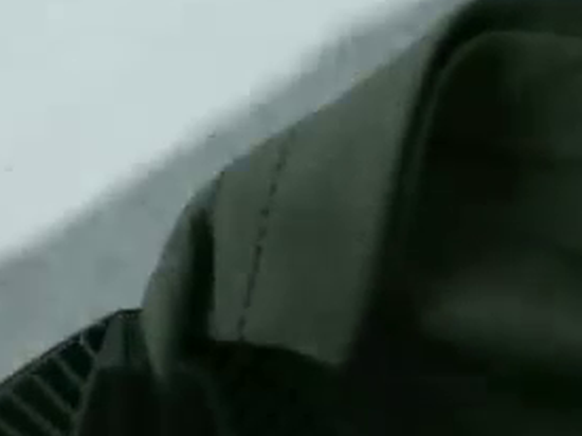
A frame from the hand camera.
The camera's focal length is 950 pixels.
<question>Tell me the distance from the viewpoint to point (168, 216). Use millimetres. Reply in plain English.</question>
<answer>From the viewpoint of this photo, point (168, 216) is 543 millimeters away.</answer>
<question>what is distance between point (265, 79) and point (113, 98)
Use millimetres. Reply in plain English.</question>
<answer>The Euclidean distance from point (265, 79) to point (113, 98) measures 88 millimeters.</answer>
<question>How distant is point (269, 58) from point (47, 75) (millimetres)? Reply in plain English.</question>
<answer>Point (47, 75) and point (269, 58) are 125 millimeters apart.</answer>
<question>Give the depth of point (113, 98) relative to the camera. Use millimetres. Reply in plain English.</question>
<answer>Looking through the camera, point (113, 98) is about 541 millimeters away.</answer>
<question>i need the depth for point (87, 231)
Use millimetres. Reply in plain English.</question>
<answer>Measured from the camera, point (87, 231) is 587 millimeters away.</answer>
